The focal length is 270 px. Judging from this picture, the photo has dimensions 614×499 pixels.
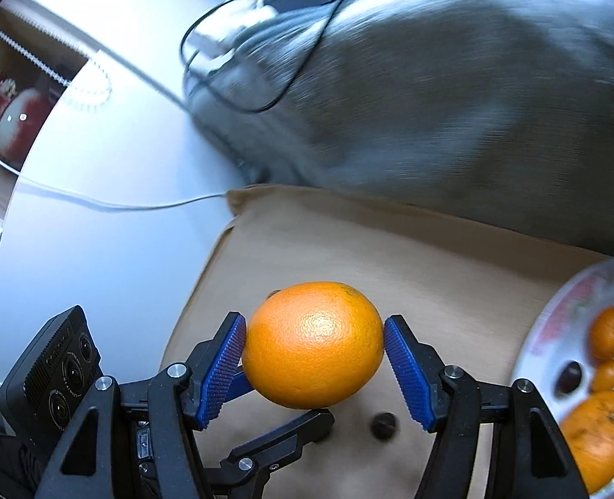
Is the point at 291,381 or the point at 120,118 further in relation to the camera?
the point at 120,118

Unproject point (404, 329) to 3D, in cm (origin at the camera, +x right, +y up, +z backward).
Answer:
(3.9, -3.2, -9.8)

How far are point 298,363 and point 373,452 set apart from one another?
16.1cm

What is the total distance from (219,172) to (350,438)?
41.9 cm

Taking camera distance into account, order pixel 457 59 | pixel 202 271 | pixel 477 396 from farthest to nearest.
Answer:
pixel 202 271 > pixel 457 59 > pixel 477 396

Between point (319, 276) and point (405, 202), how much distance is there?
0.125m

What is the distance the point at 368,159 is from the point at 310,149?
63 millimetres

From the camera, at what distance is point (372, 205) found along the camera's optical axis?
28.3 cm

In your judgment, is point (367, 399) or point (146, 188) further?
point (146, 188)

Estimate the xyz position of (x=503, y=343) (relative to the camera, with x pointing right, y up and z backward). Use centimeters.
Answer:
(14.8, -7.1, -15.1)

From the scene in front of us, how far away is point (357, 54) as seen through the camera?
0.120 meters

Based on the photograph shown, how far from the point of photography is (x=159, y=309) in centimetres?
40.5

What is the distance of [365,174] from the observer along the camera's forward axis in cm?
20.8

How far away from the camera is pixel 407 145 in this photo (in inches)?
6.18

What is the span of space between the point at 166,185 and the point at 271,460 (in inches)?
15.51

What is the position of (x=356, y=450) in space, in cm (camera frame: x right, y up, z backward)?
(4.3, -18.0, -18.4)

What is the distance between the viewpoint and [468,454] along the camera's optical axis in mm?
39

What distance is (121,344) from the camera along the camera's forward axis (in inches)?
14.10

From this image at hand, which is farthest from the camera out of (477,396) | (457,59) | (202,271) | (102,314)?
(202,271)

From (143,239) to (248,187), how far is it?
19.1 centimetres

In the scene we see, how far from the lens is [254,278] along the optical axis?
1.204ft

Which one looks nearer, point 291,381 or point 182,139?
point 291,381

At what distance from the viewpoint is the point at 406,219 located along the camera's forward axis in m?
0.249
